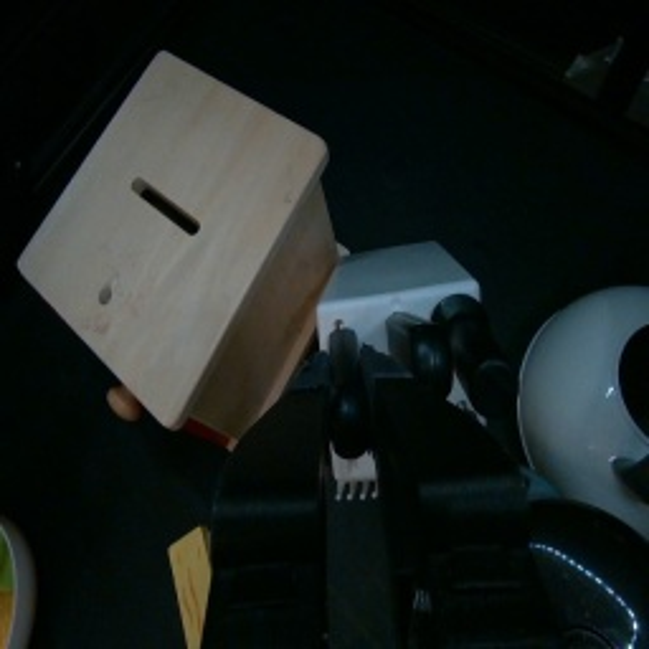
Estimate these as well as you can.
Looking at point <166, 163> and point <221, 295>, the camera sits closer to point <221, 295>.
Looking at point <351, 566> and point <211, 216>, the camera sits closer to point <211, 216>.
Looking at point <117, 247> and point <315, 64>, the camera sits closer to point <117, 247>.
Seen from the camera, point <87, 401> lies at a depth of 372 mm.
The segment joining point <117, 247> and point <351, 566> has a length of 230 mm.
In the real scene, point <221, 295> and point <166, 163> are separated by 94 mm, point to point.
